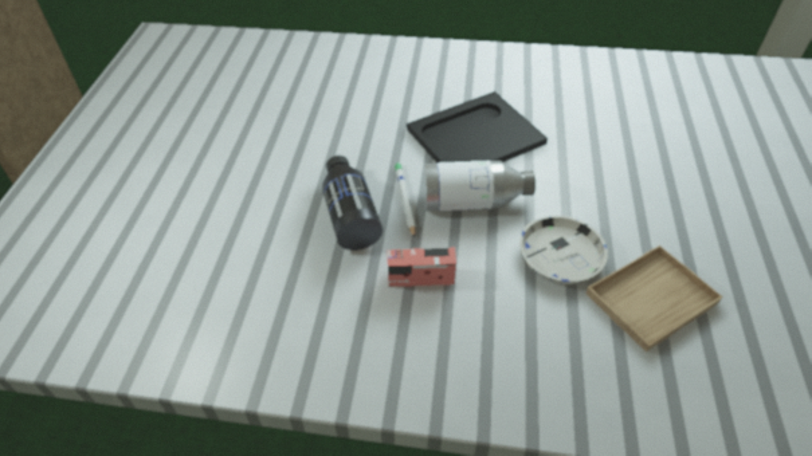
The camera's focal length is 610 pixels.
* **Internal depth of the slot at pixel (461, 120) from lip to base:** 0.9 centimetres
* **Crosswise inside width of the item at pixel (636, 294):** 8.0 centimetres
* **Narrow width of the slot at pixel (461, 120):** 3.7 centimetres
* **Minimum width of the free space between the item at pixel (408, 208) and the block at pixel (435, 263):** 4.4 centimetres
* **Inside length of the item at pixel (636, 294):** 10.5 centimetres
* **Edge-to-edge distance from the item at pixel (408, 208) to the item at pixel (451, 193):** 1.6 centimetres
